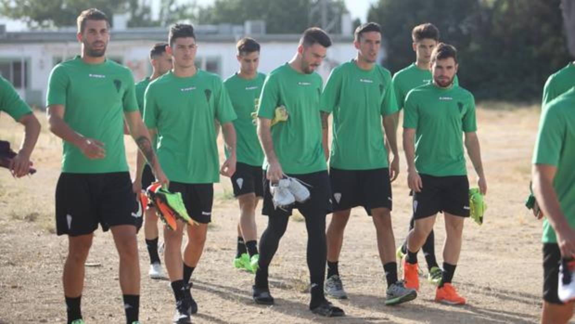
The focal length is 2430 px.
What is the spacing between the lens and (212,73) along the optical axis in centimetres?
2044

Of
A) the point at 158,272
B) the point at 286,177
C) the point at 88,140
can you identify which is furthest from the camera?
the point at 158,272

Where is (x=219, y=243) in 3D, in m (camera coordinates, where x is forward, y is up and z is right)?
(29.00, -0.96, -0.81)

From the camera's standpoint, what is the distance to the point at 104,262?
82.7 feet

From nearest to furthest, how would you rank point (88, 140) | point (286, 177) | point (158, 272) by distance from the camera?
point (88, 140) < point (286, 177) < point (158, 272)

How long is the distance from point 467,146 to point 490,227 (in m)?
11.8

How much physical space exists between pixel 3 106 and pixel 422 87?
5.33 metres

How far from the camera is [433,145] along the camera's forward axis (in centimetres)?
2139

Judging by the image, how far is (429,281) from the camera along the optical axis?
931 inches

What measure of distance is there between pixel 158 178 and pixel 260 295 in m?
3.05

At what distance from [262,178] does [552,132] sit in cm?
1099

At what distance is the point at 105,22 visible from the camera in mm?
17516

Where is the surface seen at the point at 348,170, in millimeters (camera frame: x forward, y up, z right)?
(21578, -76, 541)

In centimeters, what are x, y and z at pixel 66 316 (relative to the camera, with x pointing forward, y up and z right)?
(1944, -124, -177)

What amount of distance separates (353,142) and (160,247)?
204 inches

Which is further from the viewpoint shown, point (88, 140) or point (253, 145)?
point (253, 145)

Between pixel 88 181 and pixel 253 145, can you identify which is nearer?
pixel 88 181

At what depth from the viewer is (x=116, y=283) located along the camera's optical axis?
2277cm

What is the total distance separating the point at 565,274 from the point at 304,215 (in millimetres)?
6974

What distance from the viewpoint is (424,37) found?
2305 cm

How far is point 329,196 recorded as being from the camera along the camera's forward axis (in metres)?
20.1

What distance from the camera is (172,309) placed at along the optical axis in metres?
20.4
